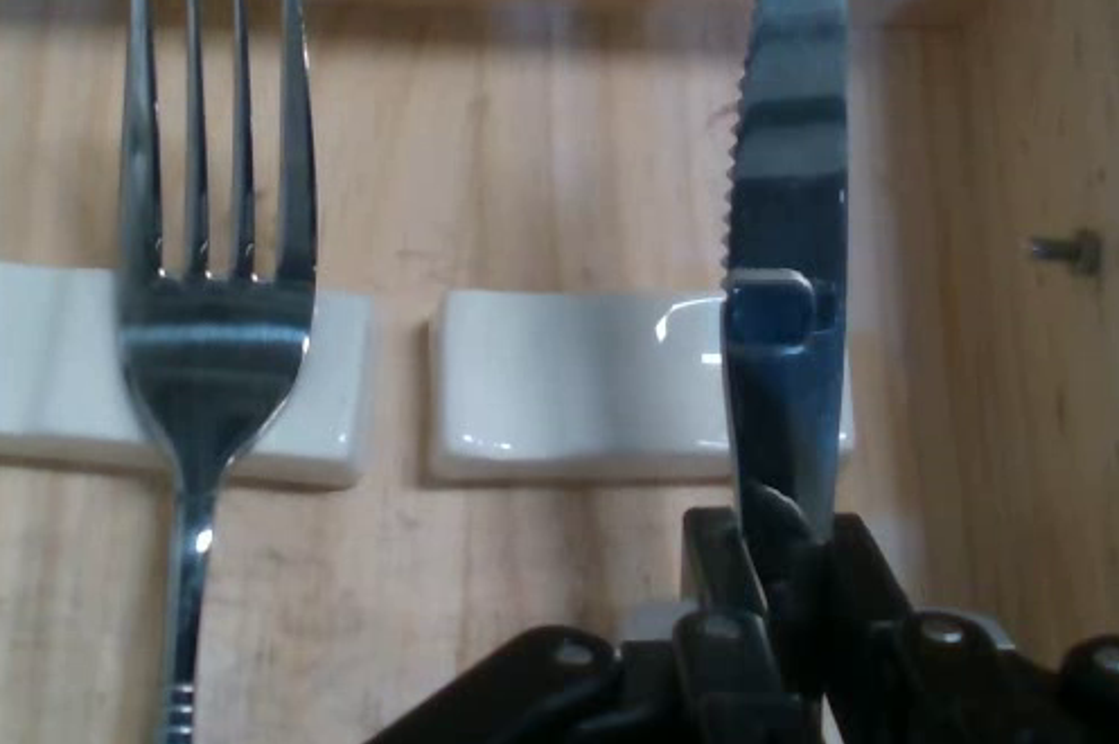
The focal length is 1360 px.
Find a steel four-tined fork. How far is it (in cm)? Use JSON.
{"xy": [208, 348], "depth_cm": 22.9}
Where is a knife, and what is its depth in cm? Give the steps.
Location: (793, 258)
Edge pixels: (731, 178), (846, 180)
Apparent size = √((846 - 731)² + (180 - 178)²) = 115 px
True size ≈ 1.4 cm
Depth = focal length × true size / apparent size = 1360 × 1.4 / 115 = 16.6 cm
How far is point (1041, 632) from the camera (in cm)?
23.7
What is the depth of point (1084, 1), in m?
0.23
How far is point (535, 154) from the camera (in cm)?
26.8
